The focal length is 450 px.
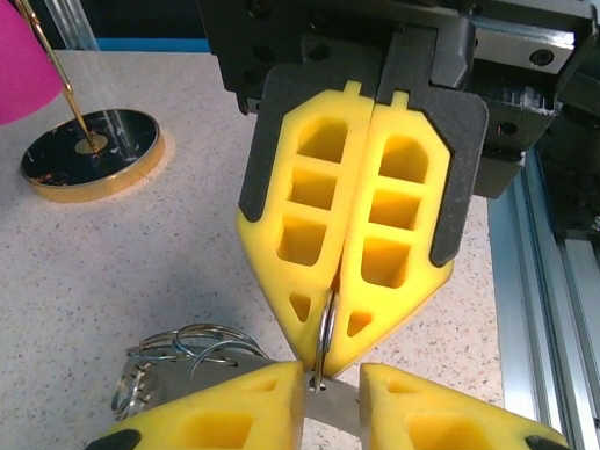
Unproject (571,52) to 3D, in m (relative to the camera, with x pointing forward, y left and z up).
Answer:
(0.112, -0.071, 0.045)

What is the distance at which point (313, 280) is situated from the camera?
3.98 inches

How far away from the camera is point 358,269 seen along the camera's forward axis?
0.329 ft

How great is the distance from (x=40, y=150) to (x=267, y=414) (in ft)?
1.825

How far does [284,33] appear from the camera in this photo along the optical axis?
11.8 centimetres

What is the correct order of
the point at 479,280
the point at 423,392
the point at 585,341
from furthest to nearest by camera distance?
the point at 479,280 → the point at 585,341 → the point at 423,392

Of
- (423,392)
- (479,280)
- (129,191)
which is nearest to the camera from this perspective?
(423,392)

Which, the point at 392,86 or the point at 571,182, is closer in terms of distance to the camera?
the point at 392,86

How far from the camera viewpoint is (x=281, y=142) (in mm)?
104

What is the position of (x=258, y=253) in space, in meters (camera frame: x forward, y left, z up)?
(0.103, 0.009, -0.006)

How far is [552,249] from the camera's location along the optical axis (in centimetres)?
37.8

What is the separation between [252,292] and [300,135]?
0.289 m

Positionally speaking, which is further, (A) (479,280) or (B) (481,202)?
(B) (481,202)

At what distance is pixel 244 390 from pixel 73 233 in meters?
0.432

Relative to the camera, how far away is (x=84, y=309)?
0.386 metres

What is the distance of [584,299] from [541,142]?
6.94 inches

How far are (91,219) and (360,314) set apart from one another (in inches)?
16.88

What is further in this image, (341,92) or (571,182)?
(571,182)

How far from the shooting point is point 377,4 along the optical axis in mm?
107

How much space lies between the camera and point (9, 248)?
1.468ft

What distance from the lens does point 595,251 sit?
37.4 centimetres

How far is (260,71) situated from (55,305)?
344 mm

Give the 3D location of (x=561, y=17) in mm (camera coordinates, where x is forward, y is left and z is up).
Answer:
(110, -66, 53)
